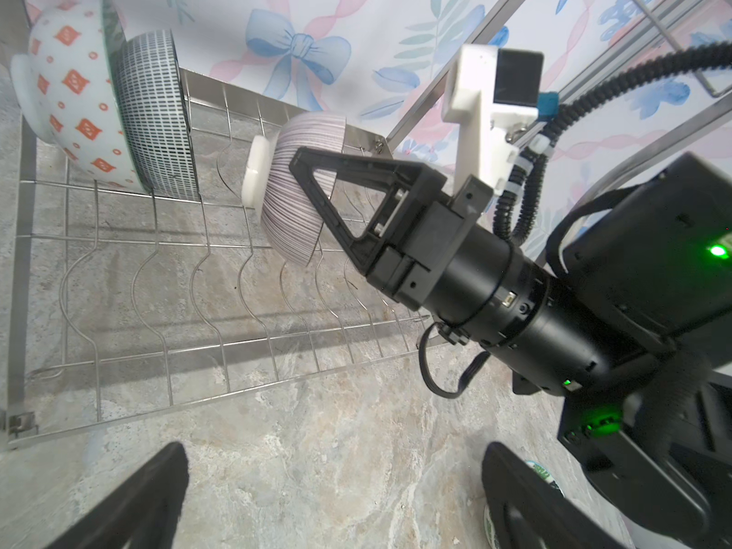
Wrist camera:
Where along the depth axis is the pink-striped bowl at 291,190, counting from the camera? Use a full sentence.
From the lens, the pink-striped bowl at 291,190 is about 7.6 in away.

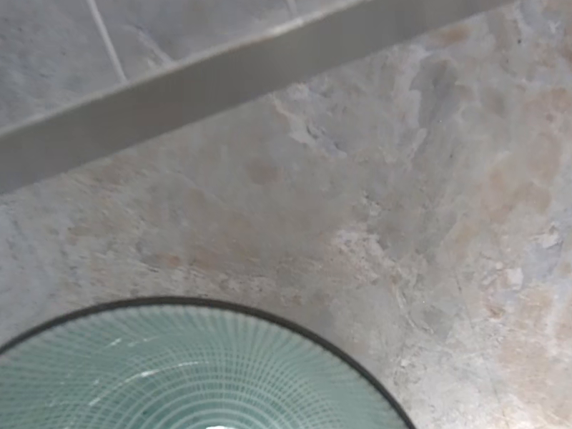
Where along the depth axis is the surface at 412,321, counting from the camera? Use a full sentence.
From the lens, the surface at 412,321 is about 5.8 in away.

